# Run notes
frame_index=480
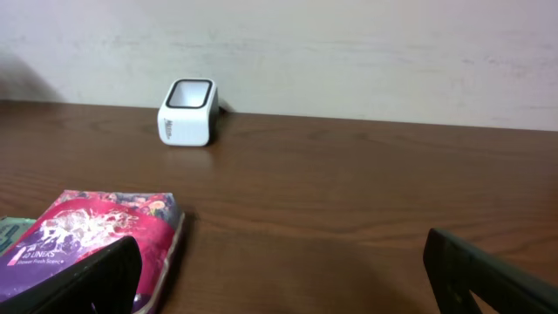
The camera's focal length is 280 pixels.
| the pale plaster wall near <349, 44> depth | 53.6 centimetres |
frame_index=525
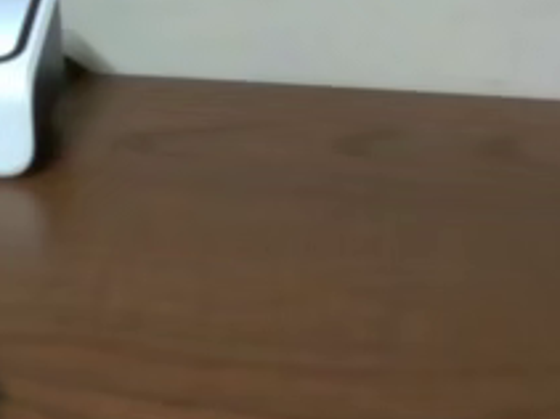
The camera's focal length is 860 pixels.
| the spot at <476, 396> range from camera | 35.1 centimetres |
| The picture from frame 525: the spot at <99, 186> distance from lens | 48.6 centimetres |
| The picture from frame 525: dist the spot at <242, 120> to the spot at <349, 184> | 10.3 centimetres |
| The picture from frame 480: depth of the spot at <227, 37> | 55.5 centimetres |
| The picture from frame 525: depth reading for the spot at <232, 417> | 33.7 centimetres |
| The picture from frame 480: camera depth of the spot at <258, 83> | 59.5 centimetres |
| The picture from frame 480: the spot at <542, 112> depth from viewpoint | 55.7 centimetres |
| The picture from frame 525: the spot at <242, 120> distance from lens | 56.3 centimetres |
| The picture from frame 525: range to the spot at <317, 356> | 37.0 centimetres |
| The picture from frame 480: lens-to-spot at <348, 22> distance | 51.7 centimetres |
